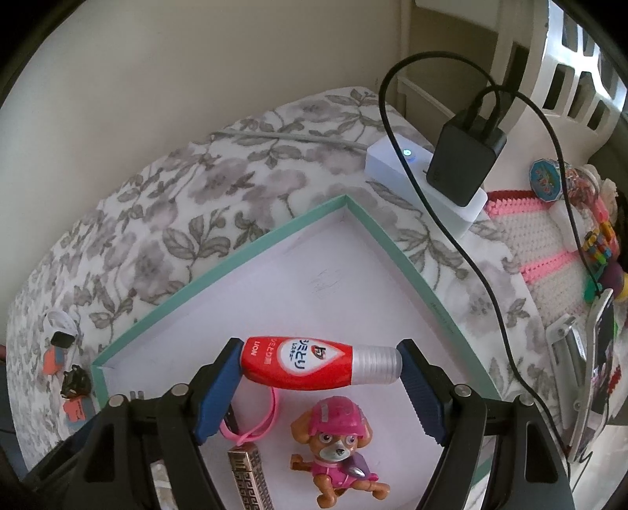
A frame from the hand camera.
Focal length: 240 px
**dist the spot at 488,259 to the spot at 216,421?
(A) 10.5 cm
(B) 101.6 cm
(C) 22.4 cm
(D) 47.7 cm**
(C) 22.4 cm

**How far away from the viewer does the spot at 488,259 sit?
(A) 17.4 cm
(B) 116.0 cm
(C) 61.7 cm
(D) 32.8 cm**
(A) 17.4 cm

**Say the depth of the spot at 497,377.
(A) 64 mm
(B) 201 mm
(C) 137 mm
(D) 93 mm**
(C) 137 mm

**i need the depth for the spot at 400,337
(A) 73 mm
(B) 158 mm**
(B) 158 mm

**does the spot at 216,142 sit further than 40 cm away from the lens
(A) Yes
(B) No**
(B) No

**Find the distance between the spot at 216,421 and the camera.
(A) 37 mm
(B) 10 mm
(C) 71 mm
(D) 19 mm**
(C) 71 mm

